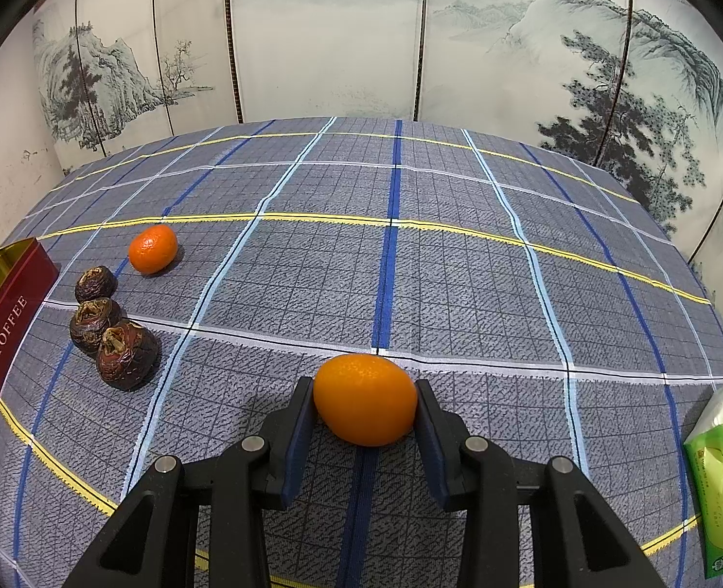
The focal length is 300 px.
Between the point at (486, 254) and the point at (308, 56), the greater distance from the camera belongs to the point at (308, 56).
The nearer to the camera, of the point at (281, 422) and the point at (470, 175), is the point at (281, 422).
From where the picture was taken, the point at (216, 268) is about 0.18 meters away.
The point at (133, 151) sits 0.44 meters from the camera.
